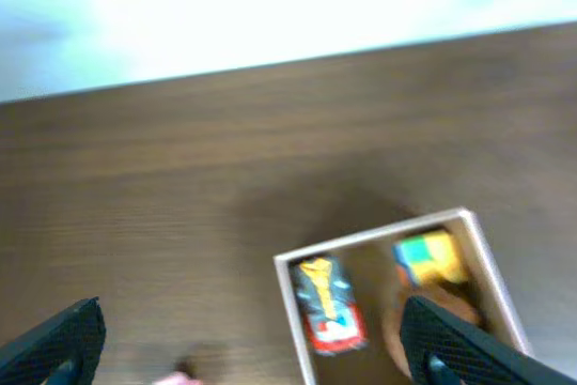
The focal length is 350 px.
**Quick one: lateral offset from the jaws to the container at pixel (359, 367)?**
Approximately 12.0 centimetres right.

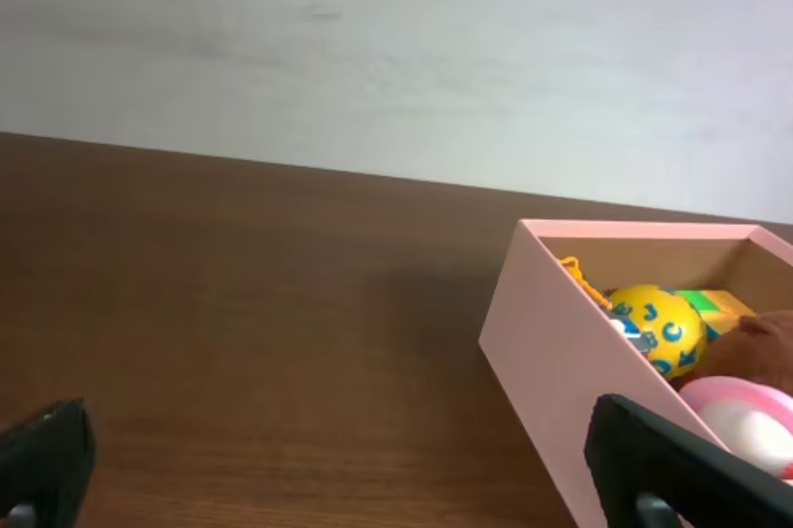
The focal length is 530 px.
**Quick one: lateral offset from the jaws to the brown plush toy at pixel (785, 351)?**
Approximately 24.5 centimetres right.

